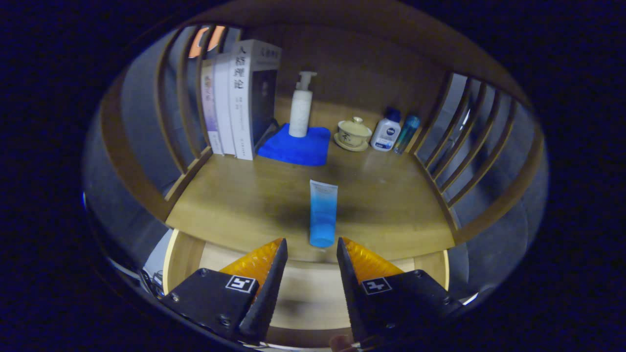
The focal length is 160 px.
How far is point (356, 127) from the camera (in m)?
0.342
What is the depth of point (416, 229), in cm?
22.6
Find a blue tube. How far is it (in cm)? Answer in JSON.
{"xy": [323, 213], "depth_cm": 20.4}
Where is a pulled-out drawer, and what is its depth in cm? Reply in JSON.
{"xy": [313, 293], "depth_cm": 21.3}
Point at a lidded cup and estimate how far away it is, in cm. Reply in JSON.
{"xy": [353, 133], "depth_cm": 33.4}
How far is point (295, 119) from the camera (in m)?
0.338
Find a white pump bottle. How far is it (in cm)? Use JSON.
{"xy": [301, 105], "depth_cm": 31.3}
